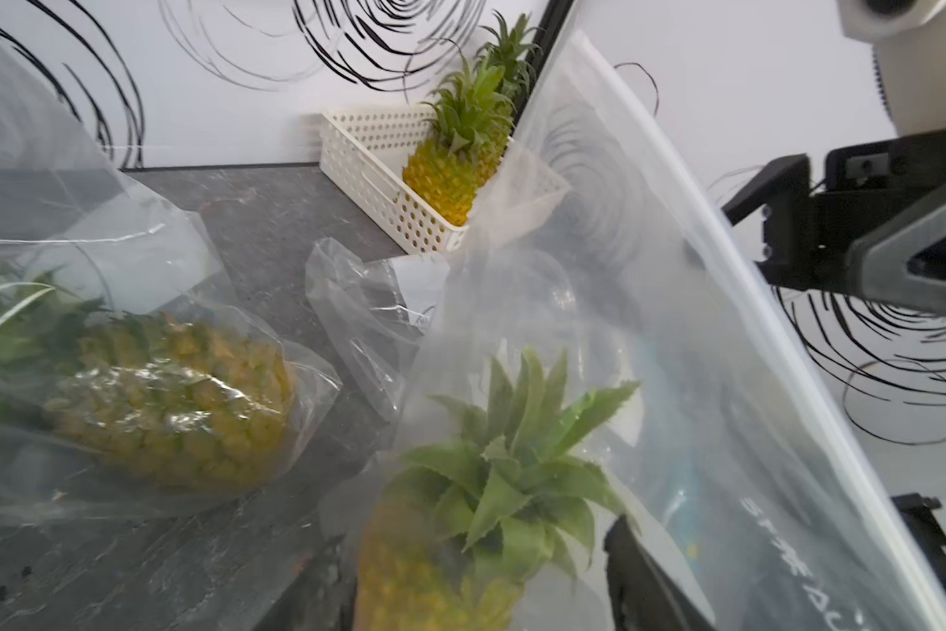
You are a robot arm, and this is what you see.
- Would you say the pineapple located at (173, 397) is less than 0.4 metres from the gripper's fingertips?
- yep
